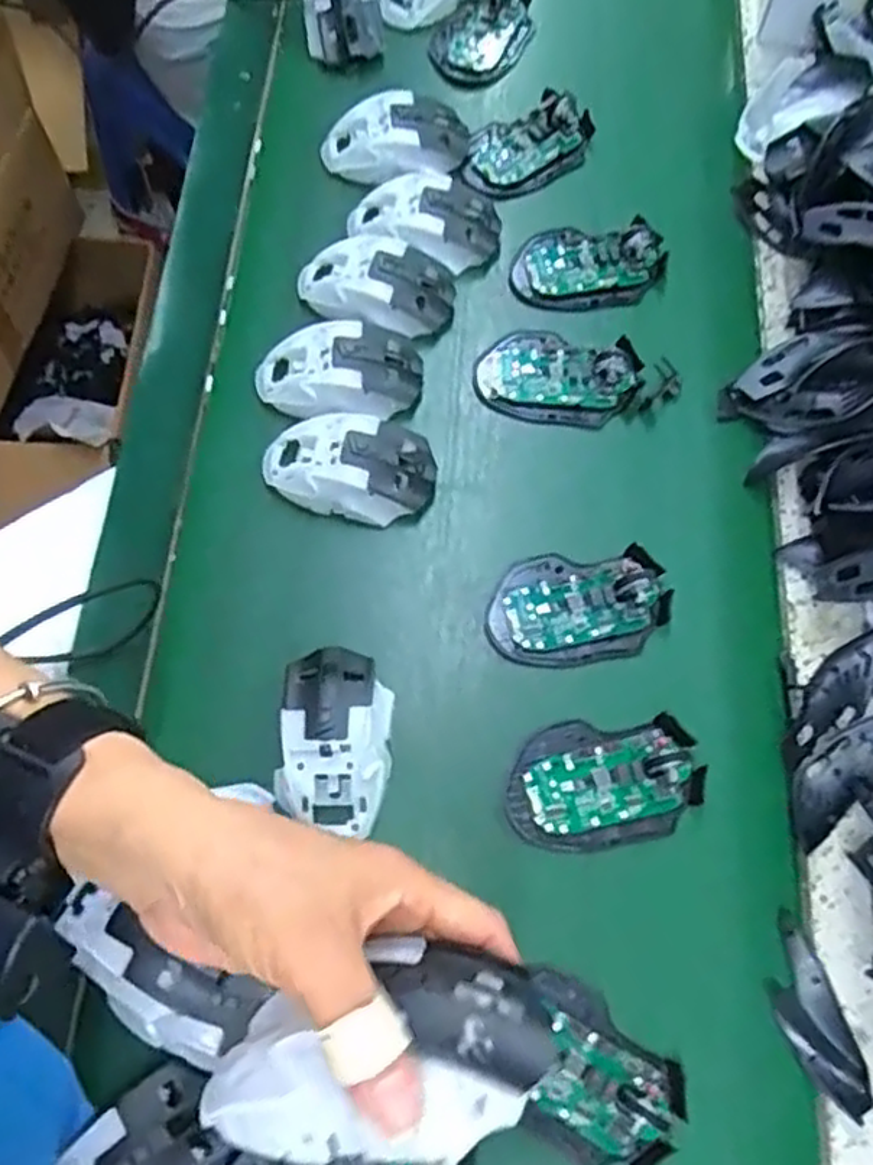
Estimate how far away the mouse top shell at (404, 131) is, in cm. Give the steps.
Edges: (320, 153), (468, 129)
Physical span ≈ 11.9 cm
Span in pixels = √((468 - 320)² + (153 - 129)²) = 150 px
Focal length ≈ 880 px
Distance from the camera = focal length × physical span / span in pixels = 880 × 11.9 / 150 = 69.8 cm
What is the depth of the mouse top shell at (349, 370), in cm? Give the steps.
Edges: (254, 373), (423, 371)
Physical span ≈ 11.8 cm
Span in pixels = √((423 - 254)² + (373 - 371)²) = 169 px
Distance from the camera = focal length × physical span / span in pixels = 880 × 11.8 / 169 = 61.4 cm
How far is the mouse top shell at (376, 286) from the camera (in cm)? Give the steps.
Edges: (299, 273), (454, 312)
Physical span ≈ 11.8 cm
Span in pixels = √((454 - 299)² + (312 - 273)²) = 160 px
Distance from the camera = focal length × physical span / span in pixels = 880 × 11.8 / 160 = 64.9 cm
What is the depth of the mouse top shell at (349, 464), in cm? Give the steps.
Edges: (266, 449), (435, 487)
Physical span ≈ 11.7 cm
Span in pixels = √((435 - 266)² + (487 - 449)²) = 173 px
Distance from the camera = focal length × physical span / span in pixels = 880 × 11.7 / 173 = 59.5 cm
